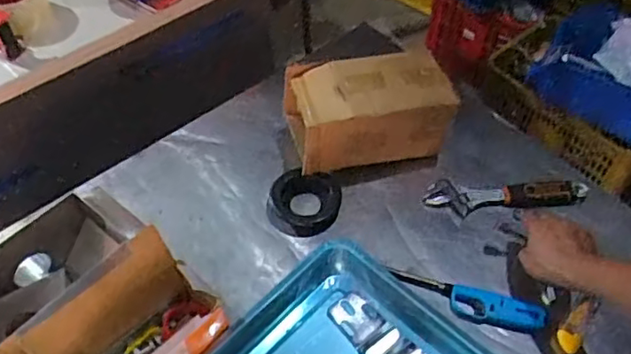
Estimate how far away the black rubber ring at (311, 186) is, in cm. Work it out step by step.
Opposite edges: (266, 202), (341, 202)
Physical size ≈ 11.6 cm
Size in pixels = 341 - 266 = 75 px
Focal length ≈ 610 px
Depth = focal length * physical size / size in pixels = 610 * 11.6 / 75 = 94.3 cm
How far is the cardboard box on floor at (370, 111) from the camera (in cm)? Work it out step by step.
Opposite edges: (286, 120), (459, 99)
Physical size ≈ 28.0 cm
Size in pixels = sqrt((459 - 286)^2 + (120 - 99)^2) = 174 px
Depth = focal length * physical size / size in pixels = 610 * 28.0 / 174 = 98.2 cm
